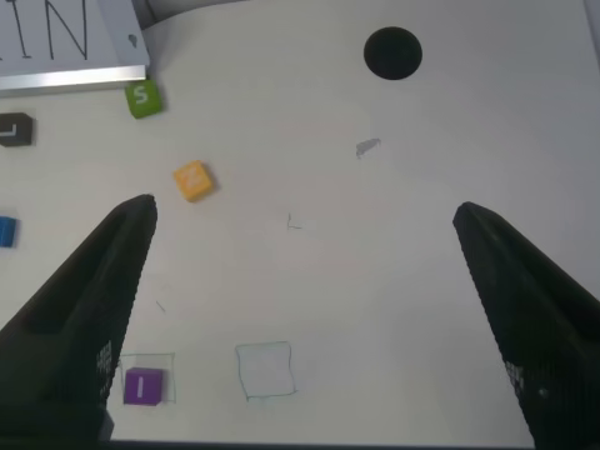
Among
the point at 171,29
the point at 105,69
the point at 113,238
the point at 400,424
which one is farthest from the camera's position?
the point at 171,29

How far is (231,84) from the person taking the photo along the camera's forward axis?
411 mm

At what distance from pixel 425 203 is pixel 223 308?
0.712ft

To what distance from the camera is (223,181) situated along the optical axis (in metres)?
0.40

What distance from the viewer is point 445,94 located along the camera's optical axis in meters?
0.41

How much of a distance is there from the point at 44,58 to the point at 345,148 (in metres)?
0.31

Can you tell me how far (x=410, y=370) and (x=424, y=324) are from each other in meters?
0.04

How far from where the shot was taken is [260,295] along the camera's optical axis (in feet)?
1.25

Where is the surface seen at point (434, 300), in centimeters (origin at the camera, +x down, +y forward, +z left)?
(7.0, 38.3, -12.3)

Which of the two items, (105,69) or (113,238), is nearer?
(113,238)

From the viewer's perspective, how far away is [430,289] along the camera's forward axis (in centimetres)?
38.4

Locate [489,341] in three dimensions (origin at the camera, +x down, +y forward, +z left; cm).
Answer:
(10.6, 37.8, -17.1)

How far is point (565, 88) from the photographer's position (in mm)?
418

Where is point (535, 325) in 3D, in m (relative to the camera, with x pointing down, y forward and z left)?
(0.021, 0.089, -0.050)

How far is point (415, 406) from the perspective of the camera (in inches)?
14.46

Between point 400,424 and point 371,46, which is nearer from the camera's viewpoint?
point 400,424

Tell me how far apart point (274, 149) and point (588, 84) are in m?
0.32

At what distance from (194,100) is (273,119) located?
8.3 centimetres

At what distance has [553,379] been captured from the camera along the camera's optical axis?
0.08 meters

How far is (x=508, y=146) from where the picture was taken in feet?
1.34

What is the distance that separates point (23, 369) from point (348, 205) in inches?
13.54

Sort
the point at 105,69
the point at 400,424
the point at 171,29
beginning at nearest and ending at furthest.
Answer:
the point at 400,424 < the point at 105,69 < the point at 171,29

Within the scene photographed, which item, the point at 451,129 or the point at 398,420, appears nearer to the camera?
the point at 398,420
